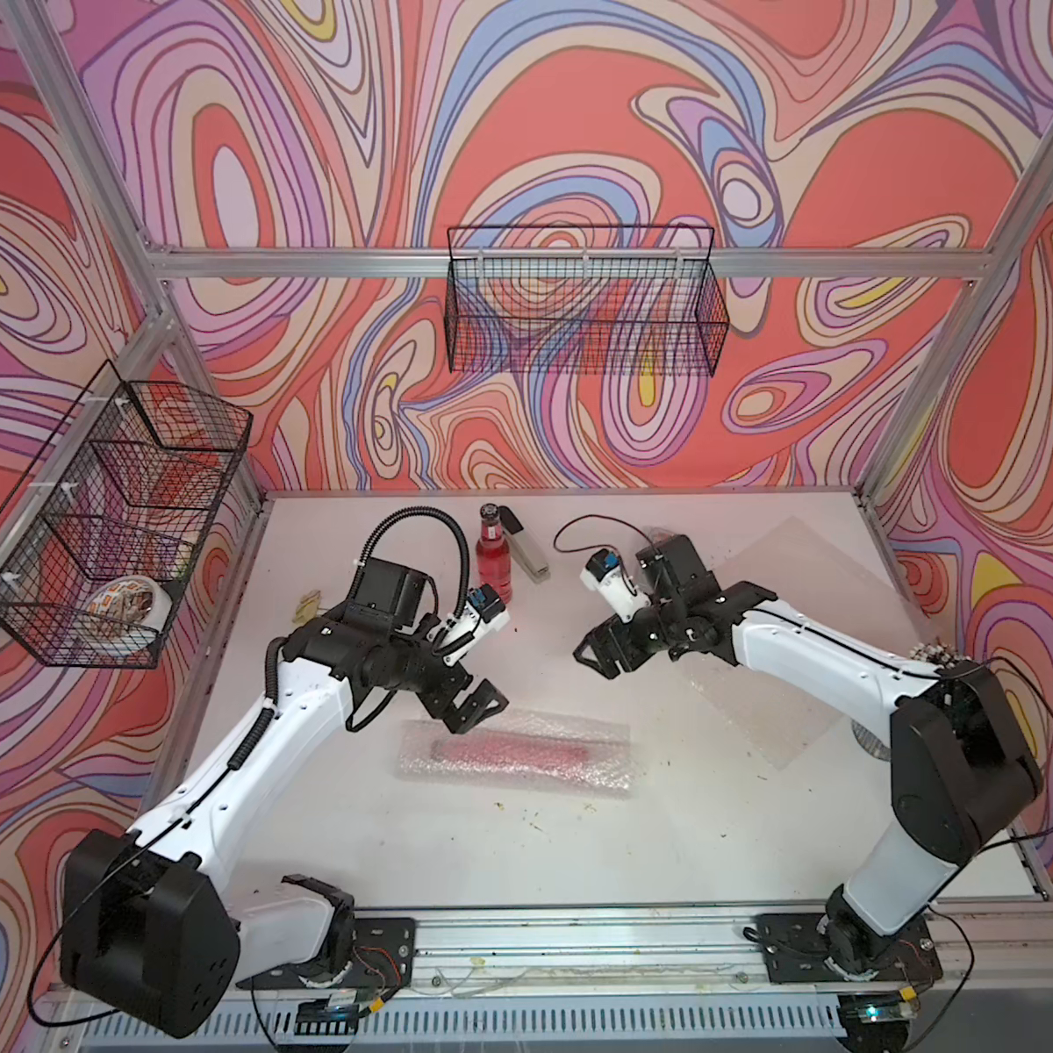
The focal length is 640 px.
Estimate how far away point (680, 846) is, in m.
0.83
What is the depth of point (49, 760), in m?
0.75
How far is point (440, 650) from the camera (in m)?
0.71
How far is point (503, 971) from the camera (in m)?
0.74
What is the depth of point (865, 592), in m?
1.09
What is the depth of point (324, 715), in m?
0.53
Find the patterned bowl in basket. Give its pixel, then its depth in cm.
(128, 612), 73.2 cm
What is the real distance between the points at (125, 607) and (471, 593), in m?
0.40
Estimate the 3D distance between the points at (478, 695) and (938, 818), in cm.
42.5
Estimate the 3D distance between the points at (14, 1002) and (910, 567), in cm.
138.3
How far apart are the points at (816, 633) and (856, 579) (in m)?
0.60
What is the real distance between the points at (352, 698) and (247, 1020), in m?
0.45
